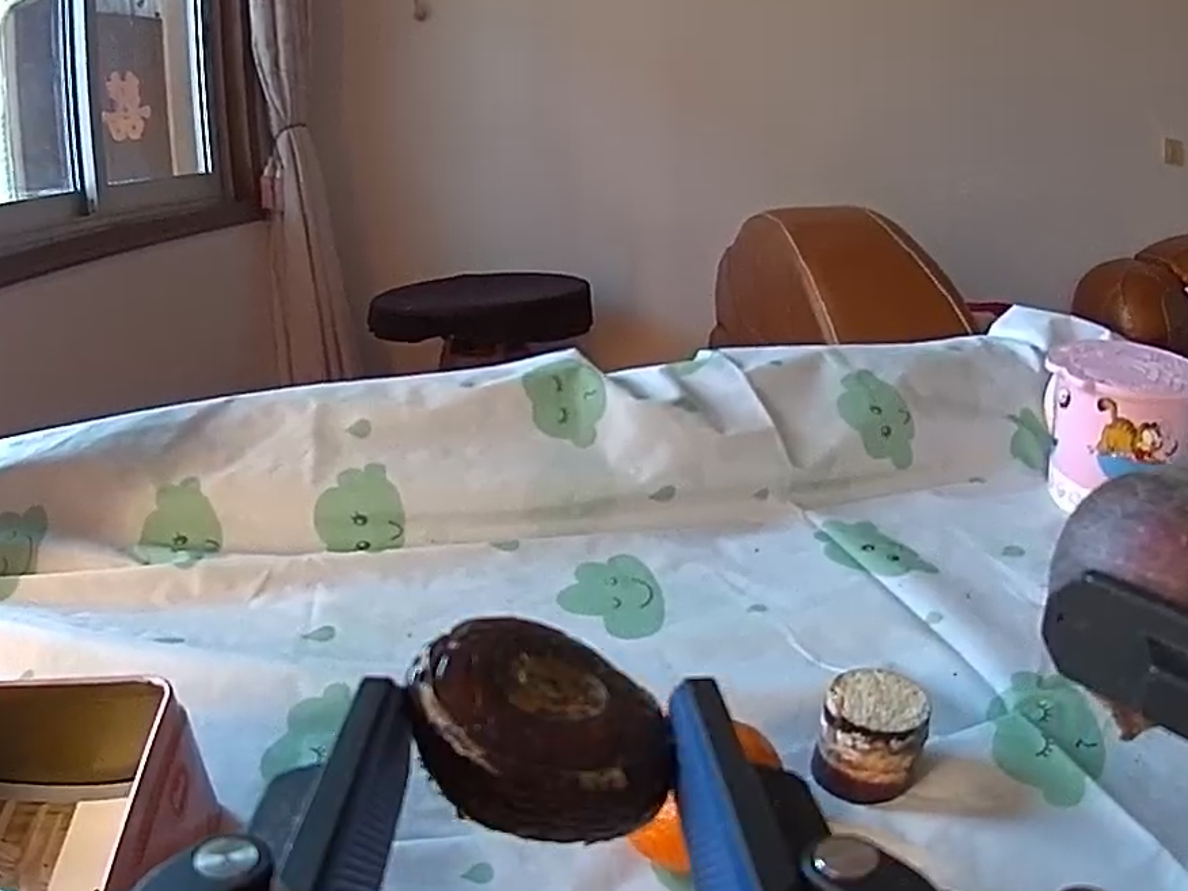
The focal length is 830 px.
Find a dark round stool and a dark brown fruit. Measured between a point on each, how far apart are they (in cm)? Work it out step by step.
Dark round stool: pixel (488, 319), depth ~ 201.4 cm
Dark brown fruit: pixel (548, 747), depth ~ 10.7 cm
Gap across the image ~ 47.3 cm
Depth gap = 201.4 - 10.7 = 190.7 cm
Straight-line distance = sqrt(gap across the image**2 + depth gap**2) = sqrt(47.3**2 + 190.7**2) = 196.5 cm
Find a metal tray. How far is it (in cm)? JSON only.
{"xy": [58, 735], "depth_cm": 22.5}
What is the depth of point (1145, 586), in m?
0.105
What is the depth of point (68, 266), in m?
1.439
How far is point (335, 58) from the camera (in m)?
2.294
